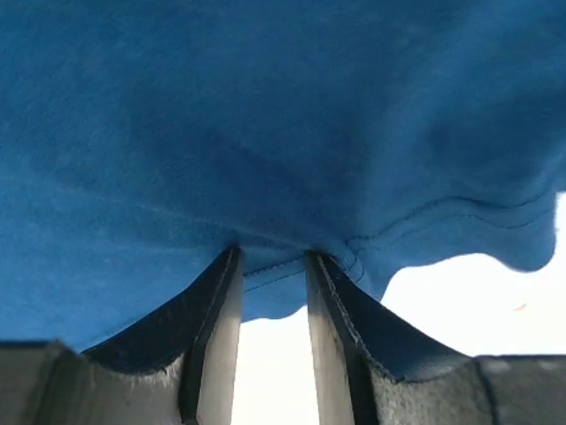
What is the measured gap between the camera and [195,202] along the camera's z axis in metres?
0.126

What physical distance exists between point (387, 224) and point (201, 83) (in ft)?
0.212

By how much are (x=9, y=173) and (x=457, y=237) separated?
0.118 metres

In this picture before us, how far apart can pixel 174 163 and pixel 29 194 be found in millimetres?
38

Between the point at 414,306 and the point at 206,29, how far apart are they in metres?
0.129

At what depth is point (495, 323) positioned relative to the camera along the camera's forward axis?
203mm

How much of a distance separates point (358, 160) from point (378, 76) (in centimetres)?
2.3

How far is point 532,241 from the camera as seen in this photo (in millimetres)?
139

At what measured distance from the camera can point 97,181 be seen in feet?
0.392

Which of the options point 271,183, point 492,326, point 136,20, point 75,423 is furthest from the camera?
point 492,326

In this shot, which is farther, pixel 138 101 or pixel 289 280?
pixel 289 280

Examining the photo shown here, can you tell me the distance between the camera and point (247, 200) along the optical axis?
0.128m

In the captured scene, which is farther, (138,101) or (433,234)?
(433,234)

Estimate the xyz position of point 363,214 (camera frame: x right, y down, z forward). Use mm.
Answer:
(21, 0, 134)

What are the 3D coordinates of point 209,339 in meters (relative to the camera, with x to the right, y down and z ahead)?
(-0.012, 0.020, 0.080)

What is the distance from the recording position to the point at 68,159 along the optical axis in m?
0.116

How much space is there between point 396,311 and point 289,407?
0.112m

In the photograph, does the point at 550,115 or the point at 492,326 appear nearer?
the point at 550,115

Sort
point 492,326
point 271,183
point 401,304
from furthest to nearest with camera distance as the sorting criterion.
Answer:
point 492,326 → point 401,304 → point 271,183

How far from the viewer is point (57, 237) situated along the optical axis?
13.5cm

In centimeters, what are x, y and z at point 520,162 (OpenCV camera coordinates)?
(5.7, -1.2, 11.9)

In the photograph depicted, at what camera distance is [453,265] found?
16.4 cm

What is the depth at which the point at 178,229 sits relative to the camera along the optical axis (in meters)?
0.133
